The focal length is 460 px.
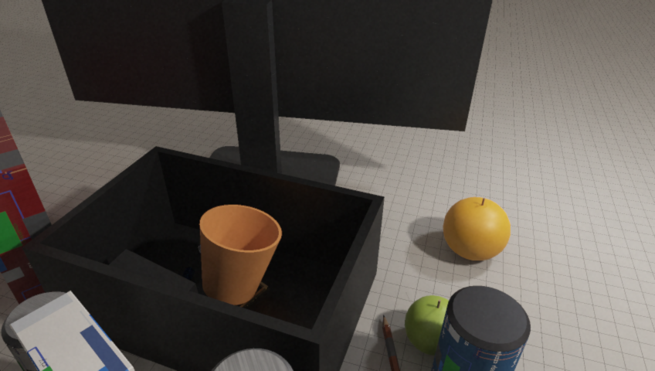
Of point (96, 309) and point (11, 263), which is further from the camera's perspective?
point (11, 263)

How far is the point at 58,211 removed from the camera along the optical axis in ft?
2.181

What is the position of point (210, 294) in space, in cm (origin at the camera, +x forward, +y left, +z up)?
(49.2, 12.6, -11.7)

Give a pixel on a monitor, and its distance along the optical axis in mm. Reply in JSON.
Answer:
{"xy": [278, 64], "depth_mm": 608}

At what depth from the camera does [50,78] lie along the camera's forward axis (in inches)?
41.64

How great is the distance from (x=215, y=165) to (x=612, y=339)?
0.487 m

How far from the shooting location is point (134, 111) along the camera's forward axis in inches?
36.43

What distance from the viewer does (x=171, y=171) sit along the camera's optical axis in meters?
0.586

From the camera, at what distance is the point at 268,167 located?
2.214 ft

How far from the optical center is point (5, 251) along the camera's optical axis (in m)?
0.476

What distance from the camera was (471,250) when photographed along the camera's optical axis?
55.7 cm

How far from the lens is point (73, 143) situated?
32.34 inches

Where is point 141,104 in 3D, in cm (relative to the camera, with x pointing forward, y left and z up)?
(67.7, 27.4, 11.9)

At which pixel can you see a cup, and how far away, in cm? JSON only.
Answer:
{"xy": [231, 265], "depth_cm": 45.8}

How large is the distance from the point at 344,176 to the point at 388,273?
0.718 ft

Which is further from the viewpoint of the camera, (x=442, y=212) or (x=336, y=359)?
(x=442, y=212)

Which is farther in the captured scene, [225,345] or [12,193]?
[12,193]

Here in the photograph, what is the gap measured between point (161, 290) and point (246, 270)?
95 millimetres

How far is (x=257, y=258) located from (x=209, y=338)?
0.298 ft
